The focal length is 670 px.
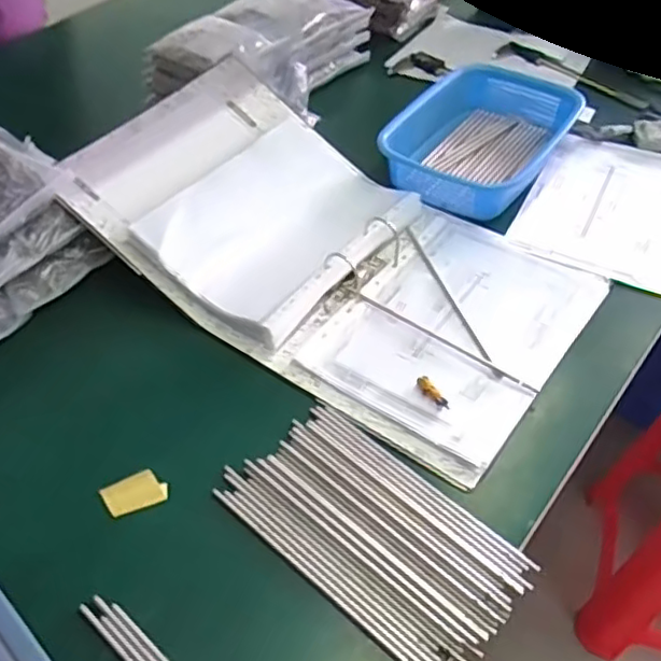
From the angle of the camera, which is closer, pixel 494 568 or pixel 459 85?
pixel 494 568

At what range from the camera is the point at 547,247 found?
0.83 meters

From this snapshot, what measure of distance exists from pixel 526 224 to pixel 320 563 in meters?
0.51

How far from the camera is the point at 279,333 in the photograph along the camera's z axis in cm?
73.0

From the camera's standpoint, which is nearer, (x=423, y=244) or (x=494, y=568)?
(x=494, y=568)

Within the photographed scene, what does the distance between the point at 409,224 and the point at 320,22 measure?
38.5 centimetres

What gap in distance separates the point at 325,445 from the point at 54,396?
0.977 feet

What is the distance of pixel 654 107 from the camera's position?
101.2 centimetres

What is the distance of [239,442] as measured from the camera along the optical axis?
0.69m

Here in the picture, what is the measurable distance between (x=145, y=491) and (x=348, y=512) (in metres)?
0.19

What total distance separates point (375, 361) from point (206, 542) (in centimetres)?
25.1

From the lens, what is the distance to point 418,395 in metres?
0.69

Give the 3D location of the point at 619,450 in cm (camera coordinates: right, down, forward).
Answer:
(53.3, 22.1, 123.7)

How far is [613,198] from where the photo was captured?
0.88 m

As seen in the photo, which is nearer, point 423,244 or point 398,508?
point 398,508

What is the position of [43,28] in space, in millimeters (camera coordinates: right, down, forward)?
(-554, -583, 1295)

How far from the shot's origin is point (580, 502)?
1224 mm

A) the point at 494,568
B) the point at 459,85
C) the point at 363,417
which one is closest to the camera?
the point at 494,568

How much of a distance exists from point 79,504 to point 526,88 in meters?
0.80

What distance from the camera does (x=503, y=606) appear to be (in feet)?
1.79

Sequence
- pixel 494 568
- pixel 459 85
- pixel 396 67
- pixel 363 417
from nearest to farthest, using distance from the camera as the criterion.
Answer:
pixel 494 568
pixel 363 417
pixel 459 85
pixel 396 67

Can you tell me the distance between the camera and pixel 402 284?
793 millimetres

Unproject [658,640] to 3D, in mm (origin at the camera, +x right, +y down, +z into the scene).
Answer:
(549, 519, 1124)
